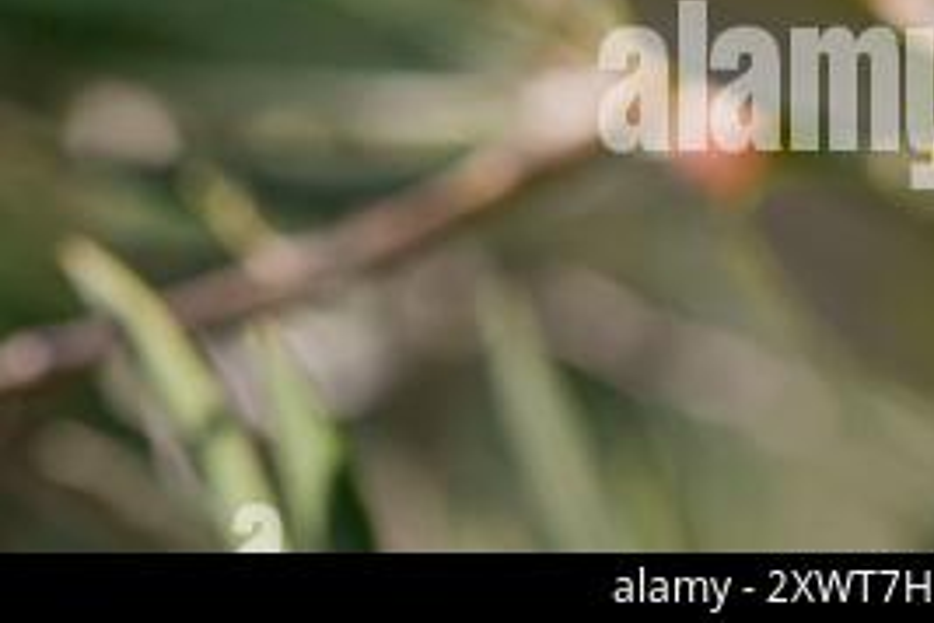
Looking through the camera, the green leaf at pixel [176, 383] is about 15.7 inches away.
